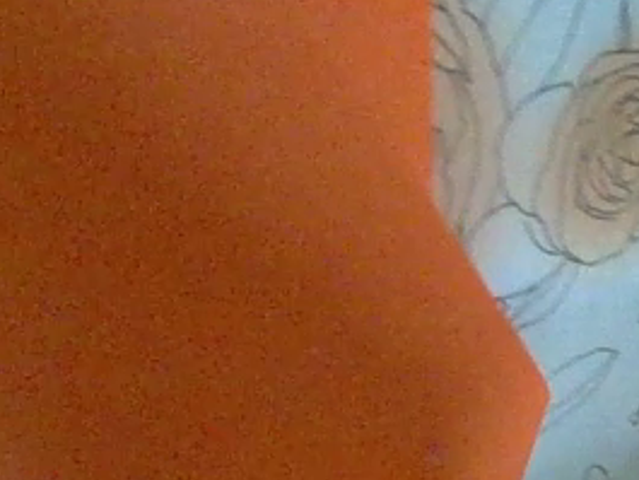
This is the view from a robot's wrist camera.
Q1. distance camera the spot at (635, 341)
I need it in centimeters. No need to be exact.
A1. Its depth is about 13 cm.

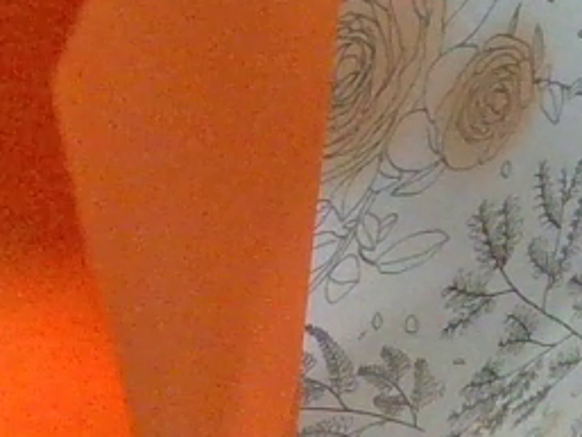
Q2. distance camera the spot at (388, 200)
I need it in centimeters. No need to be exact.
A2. Its depth is about 16 cm.

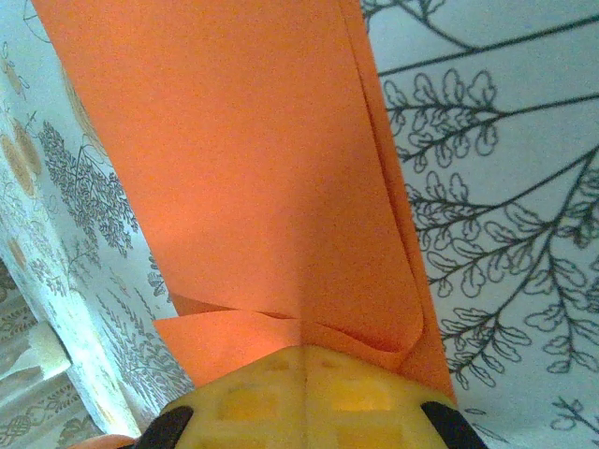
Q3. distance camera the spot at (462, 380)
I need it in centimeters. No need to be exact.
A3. Its depth is about 6 cm.

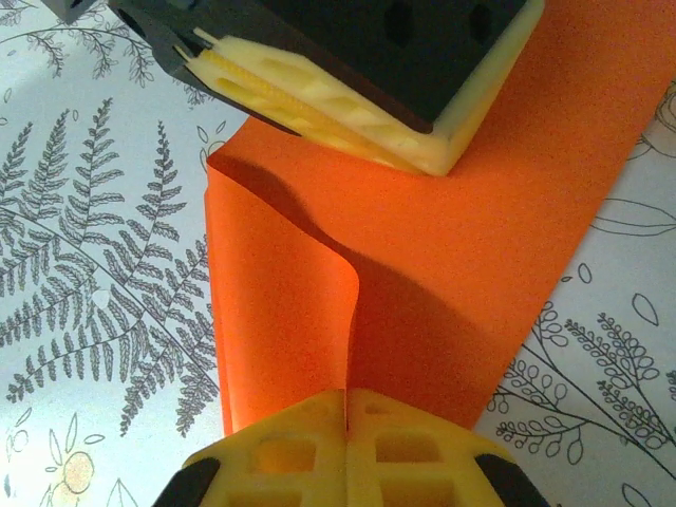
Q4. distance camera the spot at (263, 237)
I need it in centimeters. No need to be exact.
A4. Its depth is about 11 cm.

